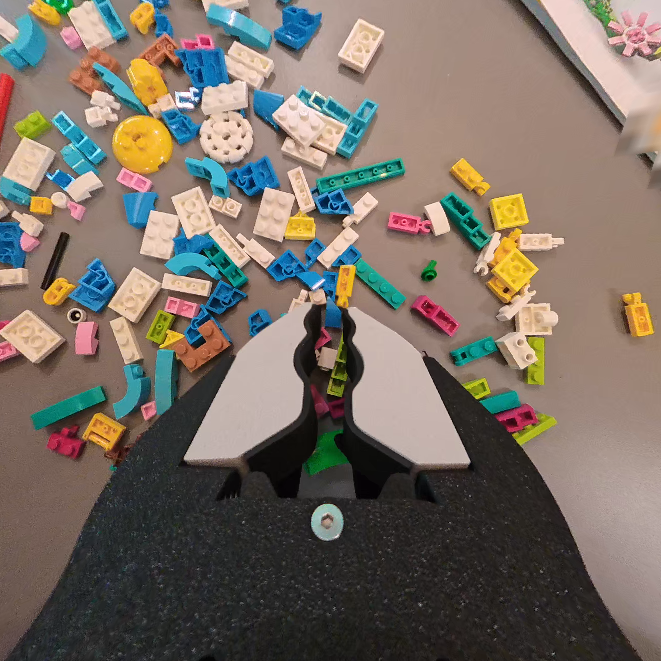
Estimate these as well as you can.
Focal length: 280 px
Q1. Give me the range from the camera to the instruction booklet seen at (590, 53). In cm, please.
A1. 14.8 cm.

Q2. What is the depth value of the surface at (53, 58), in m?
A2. 0.155 m.

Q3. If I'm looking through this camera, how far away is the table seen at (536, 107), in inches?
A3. 6.0 in.

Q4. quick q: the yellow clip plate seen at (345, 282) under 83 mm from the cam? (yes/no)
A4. No.

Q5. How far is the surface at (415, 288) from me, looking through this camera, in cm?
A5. 14.7 cm.

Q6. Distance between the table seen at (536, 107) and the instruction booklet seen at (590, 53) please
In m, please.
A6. 0.036 m.

